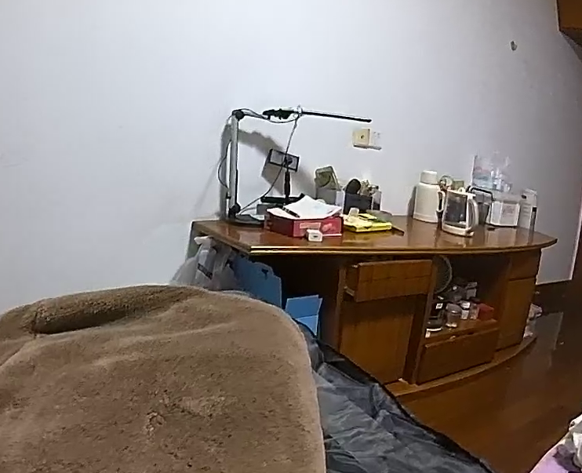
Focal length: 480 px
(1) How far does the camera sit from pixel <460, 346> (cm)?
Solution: 249.4 cm
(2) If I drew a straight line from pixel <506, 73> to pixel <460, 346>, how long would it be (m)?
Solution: 1.957 m
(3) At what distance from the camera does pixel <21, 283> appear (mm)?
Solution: 1653 mm
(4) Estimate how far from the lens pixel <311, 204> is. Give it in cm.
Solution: 204.9 cm
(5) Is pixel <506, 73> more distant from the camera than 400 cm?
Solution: no
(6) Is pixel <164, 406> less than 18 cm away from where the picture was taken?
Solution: no
